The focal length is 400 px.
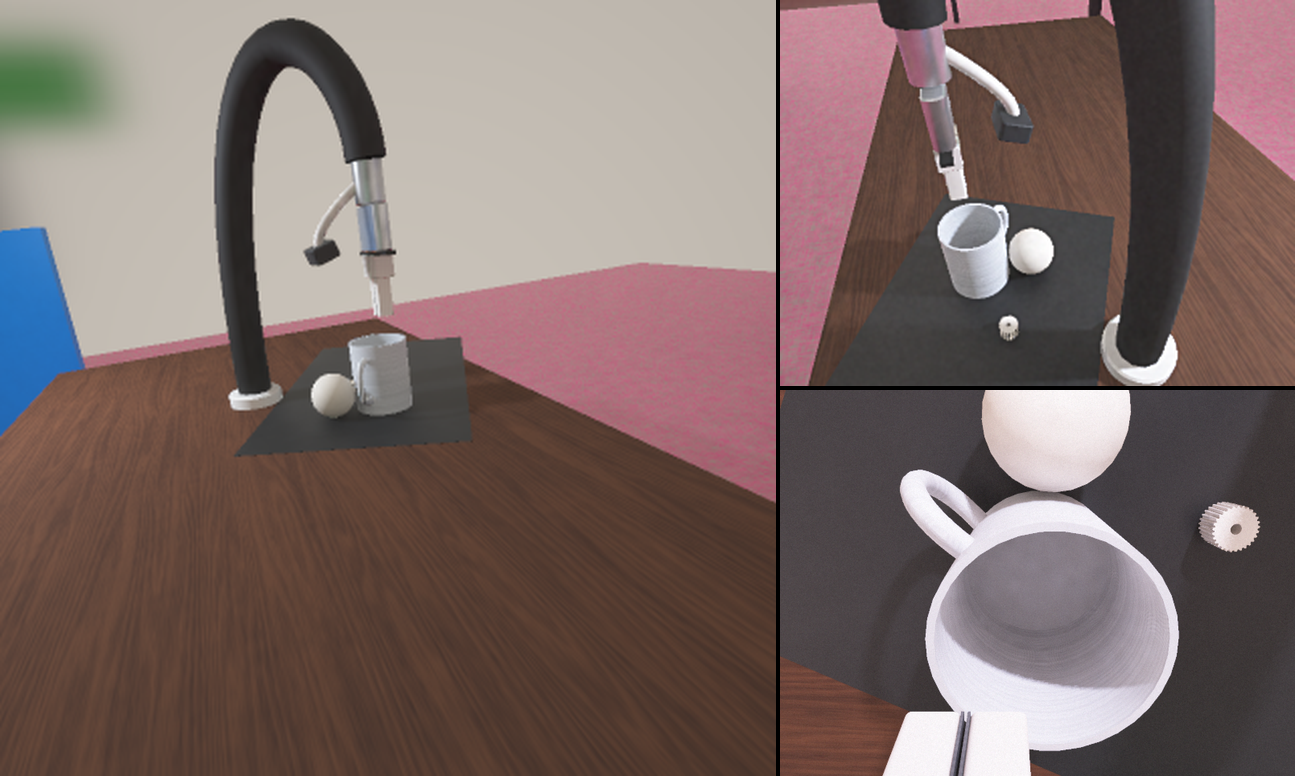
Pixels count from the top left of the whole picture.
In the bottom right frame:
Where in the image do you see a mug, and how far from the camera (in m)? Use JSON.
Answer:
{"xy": [1043, 614], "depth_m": 0.248}

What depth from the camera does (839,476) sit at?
221mm

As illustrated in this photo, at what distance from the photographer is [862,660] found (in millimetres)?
257

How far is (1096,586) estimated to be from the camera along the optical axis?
0.243 metres

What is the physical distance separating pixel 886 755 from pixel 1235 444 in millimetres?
297

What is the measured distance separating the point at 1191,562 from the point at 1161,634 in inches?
4.33

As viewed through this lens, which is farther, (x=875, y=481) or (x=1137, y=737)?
(x=1137, y=737)

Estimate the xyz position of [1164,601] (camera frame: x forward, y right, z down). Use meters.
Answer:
(0.137, 0.042, 0.006)

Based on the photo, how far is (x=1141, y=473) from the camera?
0.749ft

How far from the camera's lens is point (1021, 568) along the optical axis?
23.8 cm

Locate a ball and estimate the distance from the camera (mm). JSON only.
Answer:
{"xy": [1055, 434], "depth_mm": 158}

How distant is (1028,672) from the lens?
202 millimetres

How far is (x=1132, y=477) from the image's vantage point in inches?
9.00

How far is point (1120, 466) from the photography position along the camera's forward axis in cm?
22.6

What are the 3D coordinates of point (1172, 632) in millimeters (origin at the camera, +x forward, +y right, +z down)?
(141, 46, 17)

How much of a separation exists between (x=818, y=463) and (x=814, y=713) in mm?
166

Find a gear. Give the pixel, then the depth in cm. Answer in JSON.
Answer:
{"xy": [1222, 522], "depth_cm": 22.0}

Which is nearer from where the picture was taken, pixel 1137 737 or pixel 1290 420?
pixel 1290 420

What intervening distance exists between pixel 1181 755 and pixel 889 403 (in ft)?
0.955
